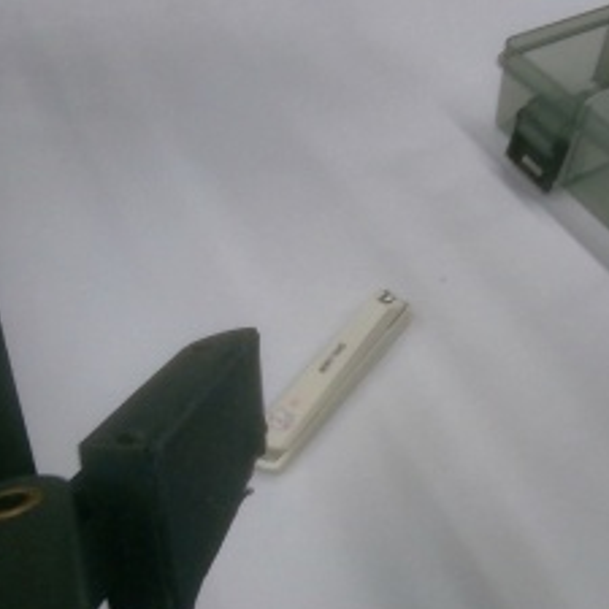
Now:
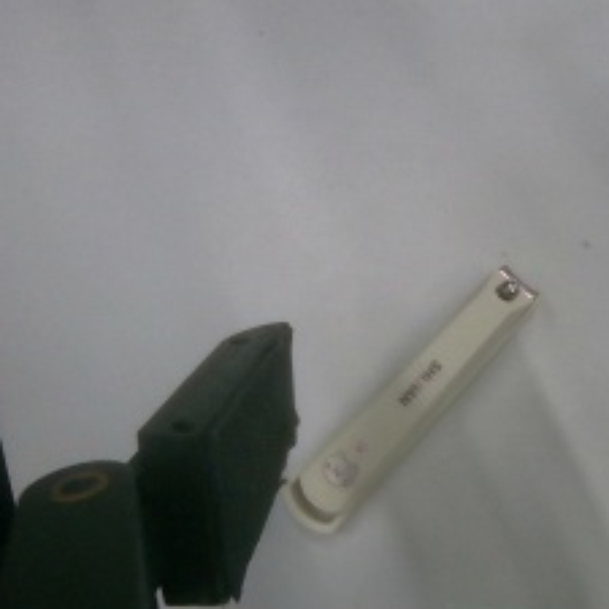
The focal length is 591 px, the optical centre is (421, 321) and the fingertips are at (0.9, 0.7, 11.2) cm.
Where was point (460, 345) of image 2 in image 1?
[357, 332]
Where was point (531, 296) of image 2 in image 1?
[403, 304]
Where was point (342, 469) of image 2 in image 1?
[282, 418]
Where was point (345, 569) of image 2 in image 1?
[290, 498]
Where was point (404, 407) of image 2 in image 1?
[322, 374]
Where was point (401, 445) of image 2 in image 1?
[323, 399]
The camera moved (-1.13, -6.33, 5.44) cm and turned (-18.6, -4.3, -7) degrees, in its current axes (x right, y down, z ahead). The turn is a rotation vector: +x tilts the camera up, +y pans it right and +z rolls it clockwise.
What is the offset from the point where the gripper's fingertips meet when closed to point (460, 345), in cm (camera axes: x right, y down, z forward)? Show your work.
In image 1: (357, 332)
Lens distortion: small
Corrected for the turn = (357, 332) rotated by (18.6, 4.3, 7) degrees = (411, 129)
Disparity in y = 129 - 345 = -216 px
Pixels from centre = 129 - 321 = -192 px
Depth = (focal length * move down - pixels from centre * move ahead) / disparity = (591 * (-6.33) - (-192) * 5.44) / (-216) = (-3741.03 - (-1044.48)) / (-216) = -2696.55 / (-216) = 12.5 cm
Right of the camera = (x - centre x) * depth / focal length = (460 - 421) * 12.5 / 591 = 0.8 cm
Down from the camera = (y - centre y) * depth / focal length = (345 - 321) * 12.5 / 591 = 0.5 cm
From the fingertips = (right, down, depth) - fingertips = (0.8, 0.5, 12.5) - (0.9, 0.7, 11.2) = (-0.1, -0.2, 1.3) cm
Between the fingers? maybe
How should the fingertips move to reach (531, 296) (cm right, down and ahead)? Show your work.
In image 1: (403, 304)
Lens distortion: small
Corrected for the turn = (403, 304) rotated by (18.6, 4.3, 7) degrees = (463, 104)
Disparity in y = 104 - 296 = -192 px
Pixels from centre = 104 - 321 = -217 px
Depth = (focal length * move down - pixels from centre * move ahead) / disparity = (591 * (-6.33) - (-217) * 5.44) / (-192) = (-3741.03 - (-1180.48)) / (-192) = -2560.55 / (-192) = 13.3 cm
Right of the camera = (x - centre x) * depth / focal length = (531 - 421) * 13.3 / 591 = 2.5 cm
Down from the camera = (y - centre y) * depth / focal length = (296 - 321) * 13.3 / 591 = -0.6 cm
From the fingertips = (right, down, depth) - fingertips = (2.5, -0.6, 13.3) - (0.9, 0.7, 11.2) = (1.6, -1.3, 2.1) cm
Between the fingers? no
